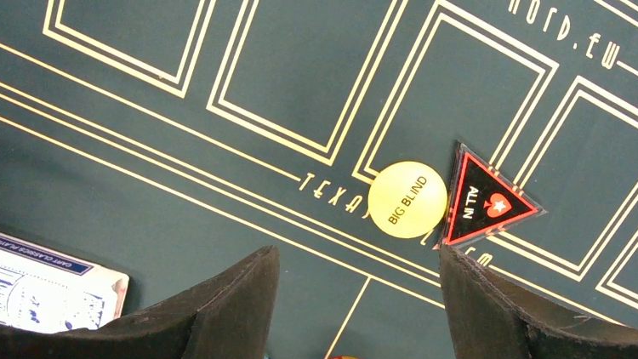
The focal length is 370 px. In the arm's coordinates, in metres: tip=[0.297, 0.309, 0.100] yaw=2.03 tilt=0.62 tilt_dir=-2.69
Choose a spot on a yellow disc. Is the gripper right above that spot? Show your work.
Yellow disc: pixel (408, 190)
Going straight down, the gripper lands at: (357, 225)
Gap right in the image ≈ 0.031 m
Gap up in the image ≈ 0.022 m
Image right, in the arm's axes = (cos(yaw), sin(yaw)) = (cos(2.03), sin(2.03)) = (-0.443, 0.896)
Image up, in the arm's axes = (-sin(yaw), cos(yaw)) = (-0.896, -0.443)
Move = gap right × image right + gap up × image up = 0.031 × (-0.443, 0.896) + 0.022 × (-0.896, -0.443) = (-0.033, 0.018) m
Goal = tip + move = (0.297, 0.309) + (-0.033, 0.018) = (0.264, 0.327) m
Distance to move = √((-0.033)² + 0.018²) = 0.038 m
Lined up (within 0.02 m)? 0.038 ≥ 0.02, so no
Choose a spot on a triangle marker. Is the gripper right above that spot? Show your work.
Triangle marker: pixel (491, 204)
Going straight down, the gripper lands at: (357, 225)
Gap right in the image ≈ 0.081 m
Gap up in the image ≈ 0.015 m
Image right, in the arm's axes = (cos(yaw), sin(yaw)) = (cos(2.03), sin(2.03)) = (-0.443, 0.896)
Image up, in the arm's axes = (-sin(yaw), cos(yaw)) = (-0.896, -0.443)
Move = gap right × image right + gap up × image up = 0.081 × (-0.443, 0.896) + 0.015 × (-0.896, -0.443) = (-0.049, 0.066) m
Goal = tip + move = (0.297, 0.309) + (-0.049, 0.066) = (0.248, 0.375) m
Distance to move = √((-0.049)² + 0.066²) = 0.082 m
Lined up (within 0.02 m)? 0.082 ≥ 0.02, so no
